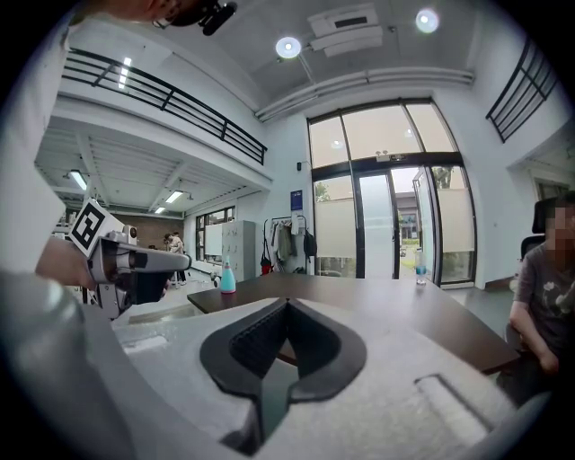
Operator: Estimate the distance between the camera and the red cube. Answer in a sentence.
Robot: This image doesn't seem to have a red cube in it.
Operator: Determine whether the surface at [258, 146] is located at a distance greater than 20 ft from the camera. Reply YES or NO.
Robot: NO
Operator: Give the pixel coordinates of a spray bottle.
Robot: [226, 278]
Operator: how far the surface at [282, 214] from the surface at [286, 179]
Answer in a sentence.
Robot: Measured in 3D, the distance from the surface at [282, 214] to the surface at [286, 179] is 2.8 ft.
